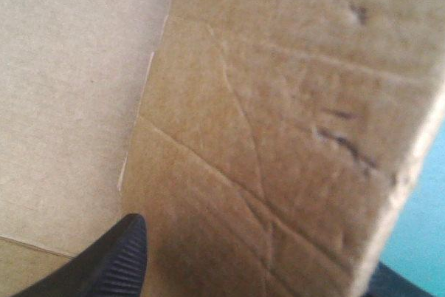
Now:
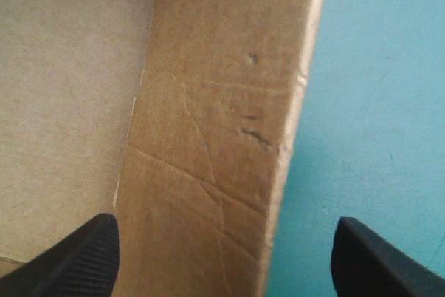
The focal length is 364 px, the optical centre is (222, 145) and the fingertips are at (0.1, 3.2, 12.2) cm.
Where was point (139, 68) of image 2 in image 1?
[153, 9]
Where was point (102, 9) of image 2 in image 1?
out of view
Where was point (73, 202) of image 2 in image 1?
[60, 173]
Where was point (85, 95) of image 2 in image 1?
[77, 39]
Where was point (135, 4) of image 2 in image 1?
out of view
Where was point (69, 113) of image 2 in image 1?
[55, 61]
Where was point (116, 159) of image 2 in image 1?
[114, 126]
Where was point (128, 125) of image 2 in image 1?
[136, 88]
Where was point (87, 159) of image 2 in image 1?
[78, 123]
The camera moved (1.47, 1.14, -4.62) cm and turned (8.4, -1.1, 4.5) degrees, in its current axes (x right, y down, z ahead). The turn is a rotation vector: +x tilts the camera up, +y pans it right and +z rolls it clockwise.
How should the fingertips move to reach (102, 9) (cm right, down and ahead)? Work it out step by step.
Same point in image 1: out of view, so can't triangulate
Depth by eye ≈ 19.3 cm
Right of the camera = (x − centre x) × depth / focal length = (102 − 222) × 19.3 / 364 = -6.4 cm
Down from the camera = (y − centre y) × depth / focal length = (9 − 145) × 19.3 / 364 = -7.2 cm
From the fingertips = (right, down, depth) − fingertips = (-6.4, -7.2, 19.3) − (0.1, 3.2, 12.2) = (-6.5, -10.4, 7.1) cm
Between the fingers? no
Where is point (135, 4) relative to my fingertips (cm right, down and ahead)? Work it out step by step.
Same point in image 1: out of view, so can't triangulate
Depth by eye ≈ 19.3 cm
Right of the camera = (x − centre x) × depth / focal length = (135 − 222) × 19.3 / 364 = -4.6 cm
Down from the camera = (y − centre y) × depth / focal length = (4 − 145) × 19.3 / 364 = -7.5 cm
From the fingertips = (right, down, depth) − fingertips = (-4.6, -7.5, 19.3) − (0.1, 3.2, 12.2) = (-4.7, -10.7, 7.1) cm
Between the fingers? no
